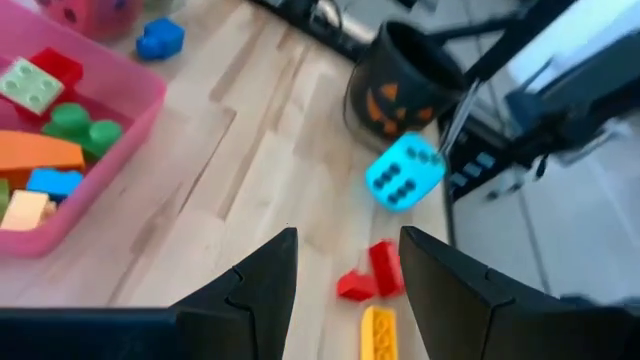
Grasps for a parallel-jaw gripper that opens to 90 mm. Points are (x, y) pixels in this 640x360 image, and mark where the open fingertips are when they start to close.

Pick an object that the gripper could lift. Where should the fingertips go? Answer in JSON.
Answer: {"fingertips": [[140, 33], [175, 59]]}

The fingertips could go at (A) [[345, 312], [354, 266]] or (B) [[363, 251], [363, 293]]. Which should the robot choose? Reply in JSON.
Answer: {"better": "A", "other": "finger_hits_object"}

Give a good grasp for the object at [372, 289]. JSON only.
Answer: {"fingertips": [[335, 268], [370, 308]]}

